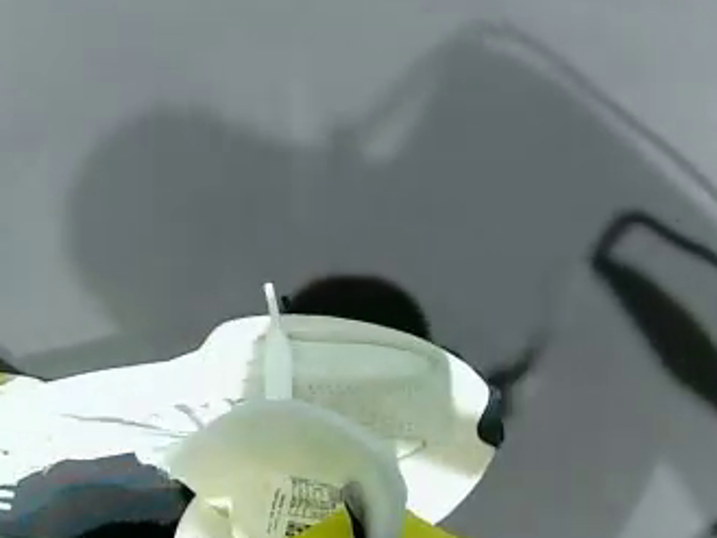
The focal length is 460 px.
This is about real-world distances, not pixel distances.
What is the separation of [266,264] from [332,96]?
86 mm

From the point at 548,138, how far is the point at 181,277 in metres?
0.19

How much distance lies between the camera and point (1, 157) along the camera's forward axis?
19.7cm

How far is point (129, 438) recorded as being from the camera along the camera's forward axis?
183mm

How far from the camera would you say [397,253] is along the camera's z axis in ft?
0.69

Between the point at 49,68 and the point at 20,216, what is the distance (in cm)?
8.7

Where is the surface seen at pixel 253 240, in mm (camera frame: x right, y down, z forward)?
(-47, -13, 204)

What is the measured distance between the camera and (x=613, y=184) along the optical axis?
221 mm

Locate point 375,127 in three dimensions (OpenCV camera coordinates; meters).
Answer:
(0.008, -0.068, 0.213)

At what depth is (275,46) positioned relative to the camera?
0.698ft

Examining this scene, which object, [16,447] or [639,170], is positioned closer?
[16,447]

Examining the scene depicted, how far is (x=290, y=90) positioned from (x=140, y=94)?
7.7 cm

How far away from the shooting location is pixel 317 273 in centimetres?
20.5

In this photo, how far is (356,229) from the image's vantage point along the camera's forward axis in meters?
0.21

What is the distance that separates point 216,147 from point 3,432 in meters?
0.18

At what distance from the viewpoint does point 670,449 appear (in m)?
0.21

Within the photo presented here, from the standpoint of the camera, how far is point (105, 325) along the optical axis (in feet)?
0.64

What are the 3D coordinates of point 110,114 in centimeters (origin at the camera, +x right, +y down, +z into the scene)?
(-12.6, -8.4, 20.4)

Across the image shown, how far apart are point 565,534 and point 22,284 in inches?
12.64

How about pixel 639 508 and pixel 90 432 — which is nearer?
pixel 90 432
